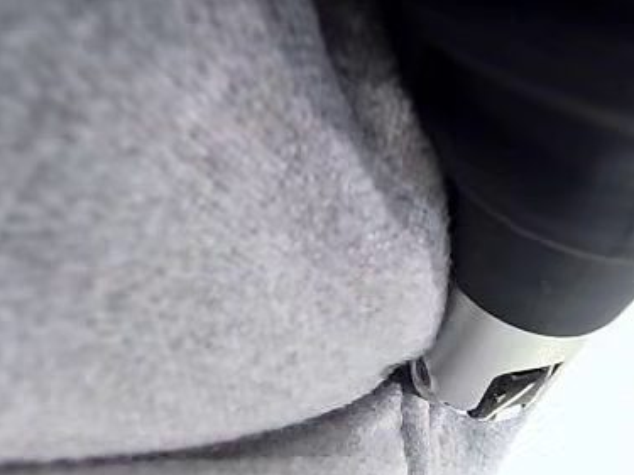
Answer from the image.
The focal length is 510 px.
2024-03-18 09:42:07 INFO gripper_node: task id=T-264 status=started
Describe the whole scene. Soft, fuzzy grey fabric fills most of the view and curves away at its lower and right edges, with more grey material beneath it. On the right is a dark, rounded object with a shiny silver section at its lower end. The bottom right corner is bright white.
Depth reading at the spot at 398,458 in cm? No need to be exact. 8 cm
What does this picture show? It is a close-up of soft grey fabric, possibly a cushion, with a black and silver cylindrical object beside it.
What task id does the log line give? T-264
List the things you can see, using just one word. Fabric
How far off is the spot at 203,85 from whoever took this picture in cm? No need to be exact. 5 cm
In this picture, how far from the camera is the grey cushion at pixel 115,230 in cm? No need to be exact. 5 cm
